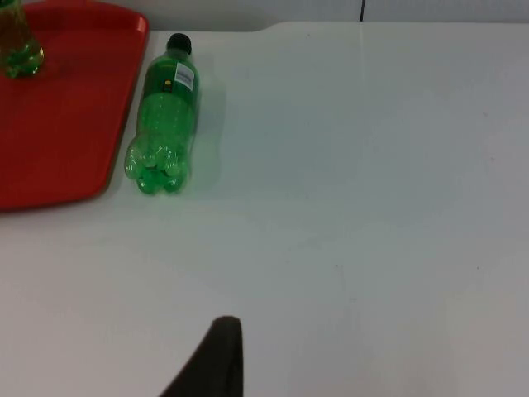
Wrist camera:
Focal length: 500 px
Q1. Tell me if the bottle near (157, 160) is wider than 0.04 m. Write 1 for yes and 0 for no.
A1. 1

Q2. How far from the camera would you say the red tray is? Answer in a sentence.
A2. Looking through the camera, the red tray is about 0.595 m away.

